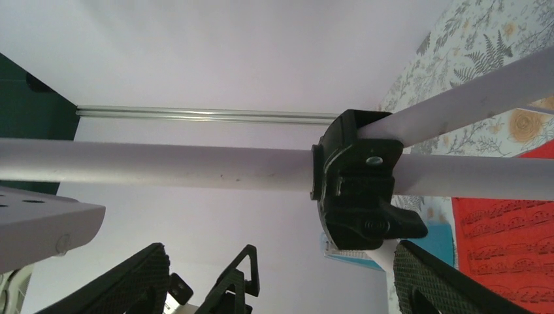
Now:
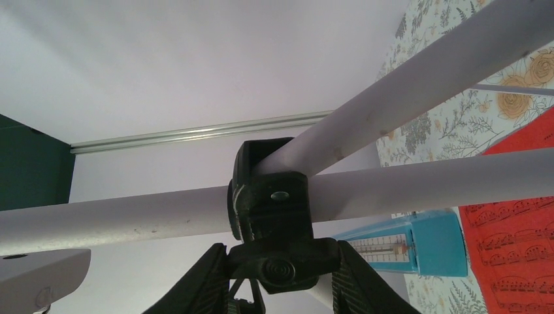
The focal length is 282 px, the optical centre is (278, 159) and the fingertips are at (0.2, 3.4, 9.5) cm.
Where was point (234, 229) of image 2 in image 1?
[317, 187]
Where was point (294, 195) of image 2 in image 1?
[385, 163]
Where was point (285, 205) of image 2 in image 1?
[372, 171]
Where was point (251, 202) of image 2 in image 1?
[346, 163]
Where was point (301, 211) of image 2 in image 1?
[386, 179]
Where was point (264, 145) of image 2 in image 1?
[364, 115]
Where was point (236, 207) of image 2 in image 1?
[329, 166]
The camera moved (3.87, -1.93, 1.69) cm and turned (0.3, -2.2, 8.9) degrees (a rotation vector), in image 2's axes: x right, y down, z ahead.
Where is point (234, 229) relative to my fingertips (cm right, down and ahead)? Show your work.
In image 1: (317, 187)
Lens distortion: small
With the camera's turn undone = (317, 187) rotated by (-0.3, 2.2, -8.9) degrees = (332, 181)
Parallax in x = 332 - 234 = 98 px
Pixels from centre = 332 - 278 = 54 px
Depth = (focal length * move right - pixels from centre * move ahead) / parallax = (282 * 3.87 - 54 * 1.69) / 98 = (1091.34 - 91.26) / 98 = 1000.08 / 98 = 10.2 cm
Right of the camera = (x - centre x) * depth / focal length = (234 - 278) * 10.2 / 282 = -1.6 cm
Down from the camera = (y - centre y) * depth / focal length = (229 - 159) * 10.2 / 282 = 2.5 cm
From the fingertips = (right, down, depth) - fingertips = (-1.6, 2.5, 10.2) - (0.2, 3.4, 9.5) = (-1.8, -0.9, 0.7) cm
Is that point where the fingertips would close? maybe
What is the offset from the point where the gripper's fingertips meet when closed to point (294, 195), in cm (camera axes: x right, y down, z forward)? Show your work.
In image 1: (385, 163)
Lens distortion: small
With the camera's turn undone = (385, 163) rotated by (-0.3, 2.2, -8.9) degrees = (397, 147)
Parallax in x = 397 - 294 = 103 px
Pixels from centre = 397 - 278 = 119 px
Depth = (focal length * move right - pixels from centre * move ahead) / parallax = (282 * 3.87 - 119 * 1.69) / 103 = (1091.34 - 201.11) / 103 = 890.23 / 103 = 8.6 cm
Right of the camera = (x - centre x) * depth / focal length = (294 - 278) * 8.6 / 282 = 0.5 cm
Down from the camera = (y - centre y) * depth / focal length = (195 - 159) * 8.6 / 282 = 1.1 cm
From the fingertips = (right, down, depth) - fingertips = (0.5, 1.1, 8.6) - (0.2, 3.4, 9.5) = (0.3, -2.3, -0.9) cm
Is that point where the fingertips would close? no
